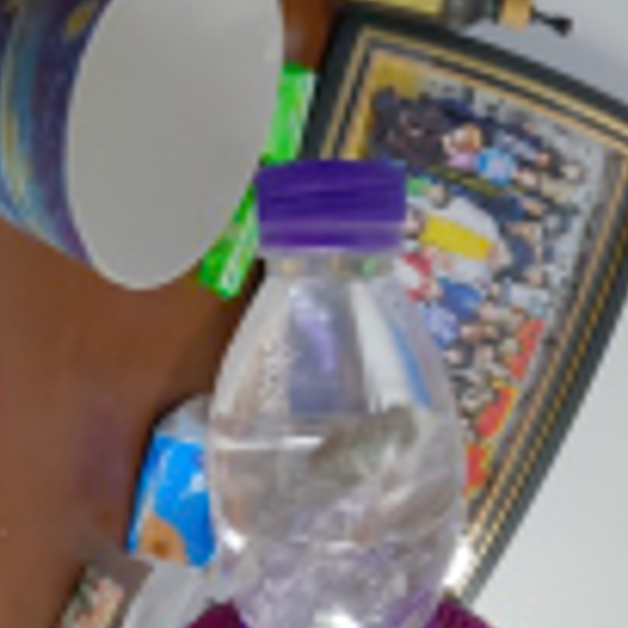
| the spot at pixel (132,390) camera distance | 360 mm |
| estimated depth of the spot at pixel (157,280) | 137 mm |
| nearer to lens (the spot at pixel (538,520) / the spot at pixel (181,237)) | the spot at pixel (181,237) |
